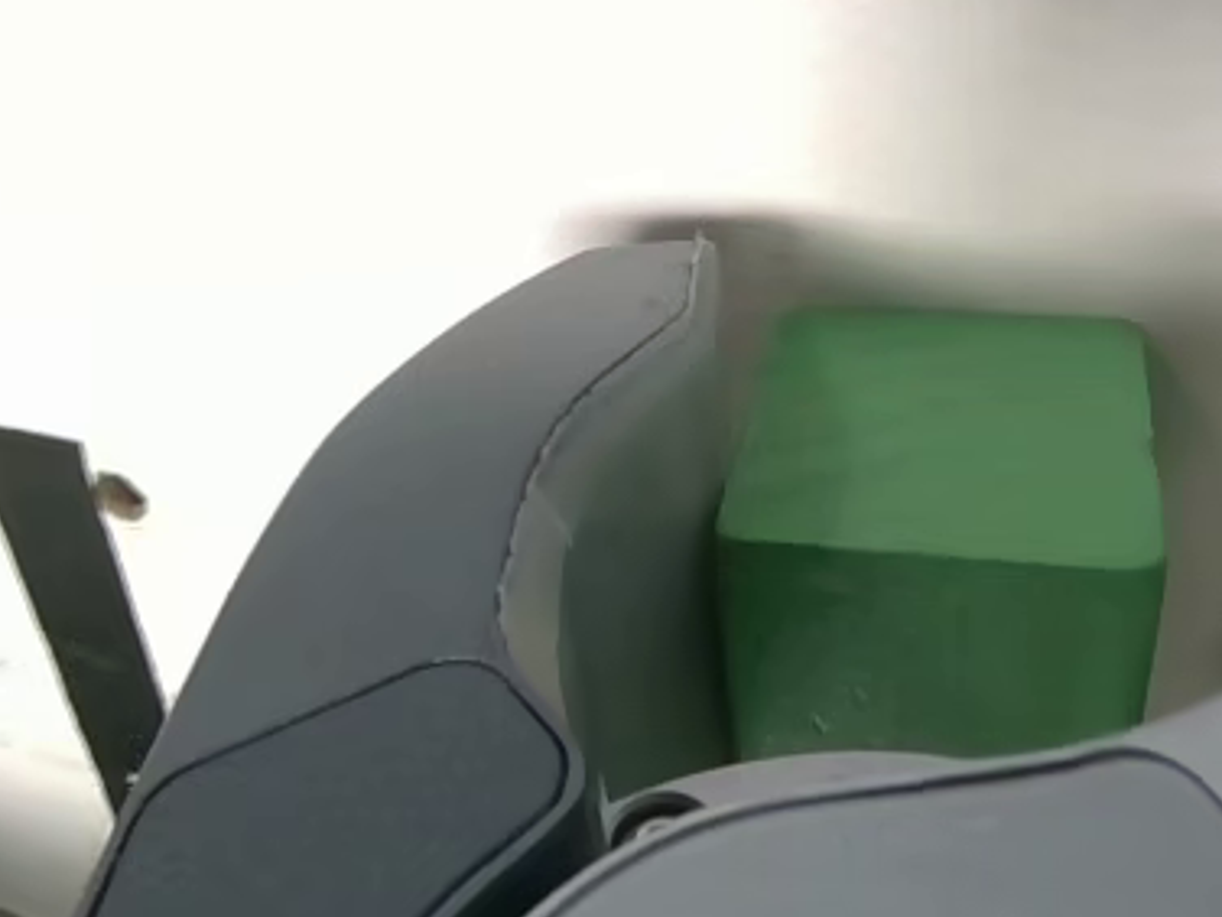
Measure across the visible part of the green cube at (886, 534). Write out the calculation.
Actual size ≈ 3.8 cm
Opposite edges: (719, 534), (1161, 534)
Size in the image = 1161 − 719 = 442 px
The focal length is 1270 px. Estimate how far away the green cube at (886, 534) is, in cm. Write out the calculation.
Distance from the camera = focal length × actual size ÷ size in the image = 1270 × 3.8 ÷ 442 = 10.9 cm
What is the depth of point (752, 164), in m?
0.136
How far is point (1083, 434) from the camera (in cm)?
11.9
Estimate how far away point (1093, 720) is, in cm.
11.4
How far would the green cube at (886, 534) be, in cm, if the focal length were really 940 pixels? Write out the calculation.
Distance from the camera = focal length × actual size ÷ size in the image = 940 × 3.8 ÷ 442 = 8.1 cm
